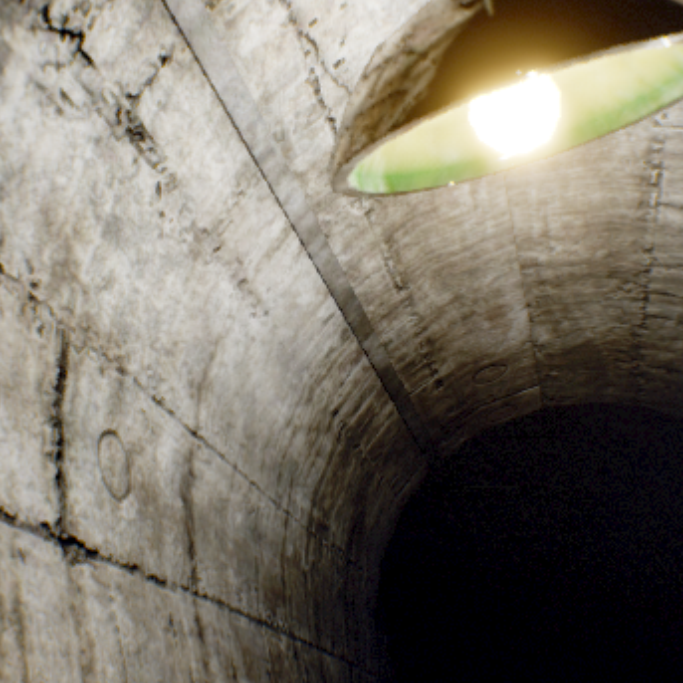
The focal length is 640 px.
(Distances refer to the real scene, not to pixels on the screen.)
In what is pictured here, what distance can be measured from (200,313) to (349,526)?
3.81 ft

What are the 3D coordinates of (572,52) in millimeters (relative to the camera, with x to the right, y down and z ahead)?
(197, -248, 524)

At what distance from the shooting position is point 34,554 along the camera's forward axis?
0.96m

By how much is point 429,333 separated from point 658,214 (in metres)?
0.64

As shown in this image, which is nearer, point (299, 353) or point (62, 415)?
point (62, 415)

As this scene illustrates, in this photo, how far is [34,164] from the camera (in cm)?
86

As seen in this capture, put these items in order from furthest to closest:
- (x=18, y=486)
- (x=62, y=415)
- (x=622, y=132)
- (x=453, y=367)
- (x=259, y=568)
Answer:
(x=453, y=367), (x=259, y=568), (x=622, y=132), (x=62, y=415), (x=18, y=486)

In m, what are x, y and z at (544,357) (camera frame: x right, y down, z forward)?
(0.63, 0.04, 2.03)

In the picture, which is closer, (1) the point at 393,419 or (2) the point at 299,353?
(2) the point at 299,353

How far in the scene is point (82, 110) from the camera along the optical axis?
879 mm

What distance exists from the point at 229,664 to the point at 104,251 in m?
0.96

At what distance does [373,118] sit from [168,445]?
851 mm

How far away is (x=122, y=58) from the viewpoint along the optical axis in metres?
0.87

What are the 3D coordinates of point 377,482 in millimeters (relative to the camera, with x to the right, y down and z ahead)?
(115, 455, 2188)

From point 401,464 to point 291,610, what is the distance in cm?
62

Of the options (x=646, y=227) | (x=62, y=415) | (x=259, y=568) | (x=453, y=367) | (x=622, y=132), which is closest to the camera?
(x=62, y=415)

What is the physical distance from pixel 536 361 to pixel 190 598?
1242 mm

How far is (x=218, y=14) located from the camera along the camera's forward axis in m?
0.91

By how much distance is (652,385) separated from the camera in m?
2.12

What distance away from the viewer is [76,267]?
98 centimetres

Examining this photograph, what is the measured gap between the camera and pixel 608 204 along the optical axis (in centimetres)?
143

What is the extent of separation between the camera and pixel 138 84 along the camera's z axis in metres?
0.91

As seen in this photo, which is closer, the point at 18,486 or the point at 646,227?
the point at 18,486
